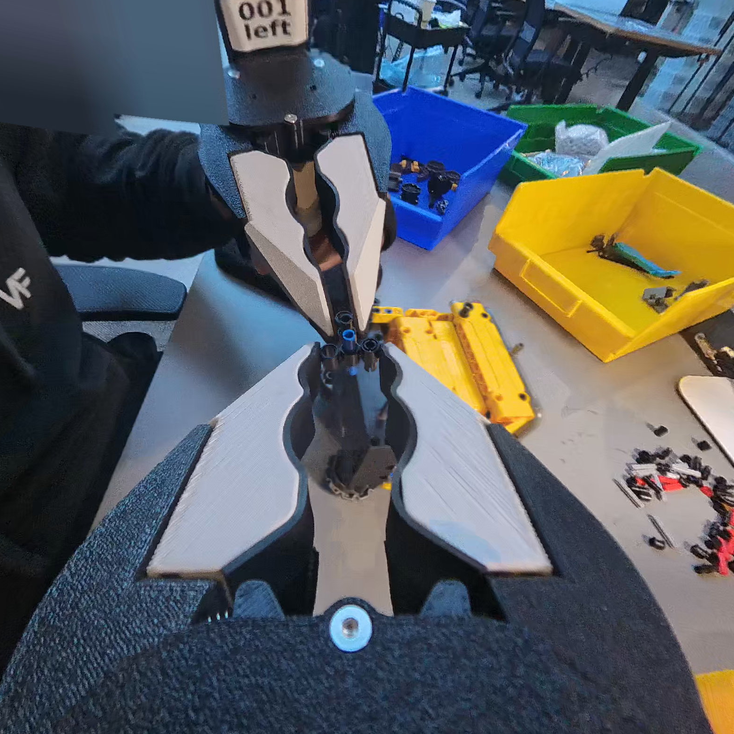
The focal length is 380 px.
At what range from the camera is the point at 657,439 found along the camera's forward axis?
357 millimetres

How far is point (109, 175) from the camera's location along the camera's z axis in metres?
0.309

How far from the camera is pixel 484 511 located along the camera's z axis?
0.072 metres

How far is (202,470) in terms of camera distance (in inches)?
3.11

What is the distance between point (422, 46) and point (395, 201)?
197.1 cm

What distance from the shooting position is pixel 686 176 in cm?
348.1

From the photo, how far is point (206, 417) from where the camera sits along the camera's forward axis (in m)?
0.295

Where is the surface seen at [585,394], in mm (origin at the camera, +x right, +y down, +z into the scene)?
(216, 29, 382)

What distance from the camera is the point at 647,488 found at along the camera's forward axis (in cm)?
31.4

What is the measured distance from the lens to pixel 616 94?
391.3cm

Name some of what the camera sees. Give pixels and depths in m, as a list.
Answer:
- small block assembly (350, 348): 0.147 m
- tabletop (587, 426): 0.354 m
- board (733, 435): 0.370 m
- flat block panel (456, 362): 0.234 m

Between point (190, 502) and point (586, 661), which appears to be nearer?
point (586, 661)

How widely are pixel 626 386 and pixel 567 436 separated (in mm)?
113

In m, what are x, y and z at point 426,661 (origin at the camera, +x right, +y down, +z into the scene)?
(0.007, 0.038, 0.047)

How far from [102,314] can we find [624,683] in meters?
0.534

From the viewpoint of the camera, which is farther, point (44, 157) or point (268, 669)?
point (44, 157)

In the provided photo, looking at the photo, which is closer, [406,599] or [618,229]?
[406,599]

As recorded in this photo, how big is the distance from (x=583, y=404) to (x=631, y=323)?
0.565 ft
